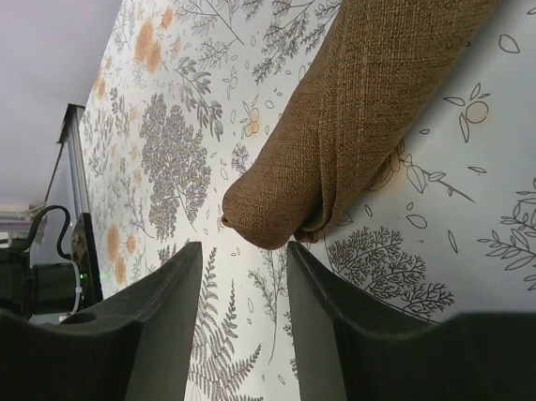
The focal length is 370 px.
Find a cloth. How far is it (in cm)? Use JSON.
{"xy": [402, 27], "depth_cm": 11.5}
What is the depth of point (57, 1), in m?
0.471
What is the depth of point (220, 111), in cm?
26.0
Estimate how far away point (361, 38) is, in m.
0.121
